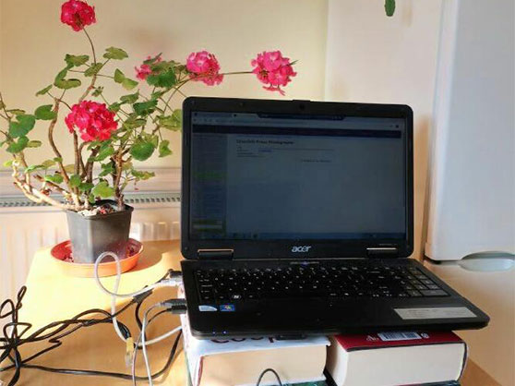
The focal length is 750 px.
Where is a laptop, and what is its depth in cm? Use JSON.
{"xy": [305, 222], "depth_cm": 110.2}
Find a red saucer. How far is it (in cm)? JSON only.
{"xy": [89, 269], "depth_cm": 123.3}
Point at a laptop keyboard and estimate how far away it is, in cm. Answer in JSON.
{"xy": [315, 283], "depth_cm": 101.5}
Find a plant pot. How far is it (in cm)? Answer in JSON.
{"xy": [99, 234], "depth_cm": 123.5}
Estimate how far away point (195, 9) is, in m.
1.453
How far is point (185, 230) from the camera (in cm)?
106.6
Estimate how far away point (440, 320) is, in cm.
92.3
